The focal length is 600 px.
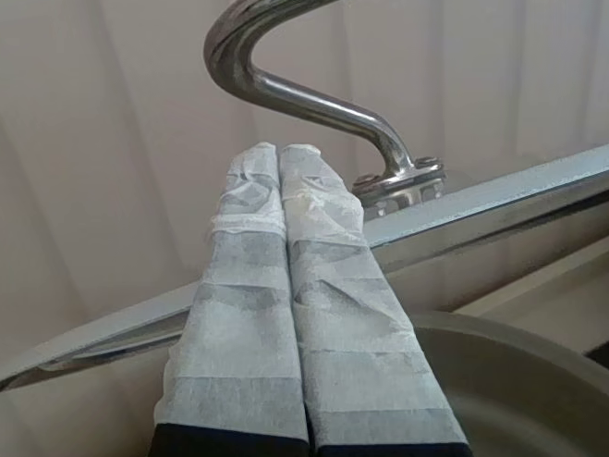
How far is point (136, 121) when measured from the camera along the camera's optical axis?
35.8 cm

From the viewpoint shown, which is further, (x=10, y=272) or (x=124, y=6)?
(x=10, y=272)

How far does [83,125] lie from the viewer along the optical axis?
1.123ft

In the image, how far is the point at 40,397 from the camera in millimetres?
429

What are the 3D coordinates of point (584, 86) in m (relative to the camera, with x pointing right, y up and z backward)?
(0.232, 0.120, -0.531)

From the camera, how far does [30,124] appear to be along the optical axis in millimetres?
327

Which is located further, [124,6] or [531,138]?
[531,138]

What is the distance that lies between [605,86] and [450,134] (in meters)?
0.16

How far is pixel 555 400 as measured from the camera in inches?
16.64

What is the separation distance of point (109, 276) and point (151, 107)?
0.12 m

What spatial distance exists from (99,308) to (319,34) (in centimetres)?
24.0

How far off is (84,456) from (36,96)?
1.000ft

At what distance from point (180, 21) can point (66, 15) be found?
0.07 metres

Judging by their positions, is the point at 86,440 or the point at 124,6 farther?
the point at 86,440

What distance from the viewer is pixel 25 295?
381 mm

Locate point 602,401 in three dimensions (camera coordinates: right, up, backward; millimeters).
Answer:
(179, -104, -396)

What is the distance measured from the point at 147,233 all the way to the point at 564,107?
14.34 inches

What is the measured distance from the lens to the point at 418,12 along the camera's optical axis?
1.367ft

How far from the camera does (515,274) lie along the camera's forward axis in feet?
1.99

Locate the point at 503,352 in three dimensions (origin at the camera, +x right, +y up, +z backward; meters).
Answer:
(0.134, -0.084, -0.437)

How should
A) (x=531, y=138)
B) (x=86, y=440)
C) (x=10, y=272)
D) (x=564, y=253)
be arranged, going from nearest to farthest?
1. (x=10, y=272)
2. (x=86, y=440)
3. (x=531, y=138)
4. (x=564, y=253)

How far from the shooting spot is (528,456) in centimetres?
44.7

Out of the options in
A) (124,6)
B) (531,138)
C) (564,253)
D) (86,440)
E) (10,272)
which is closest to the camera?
(124,6)
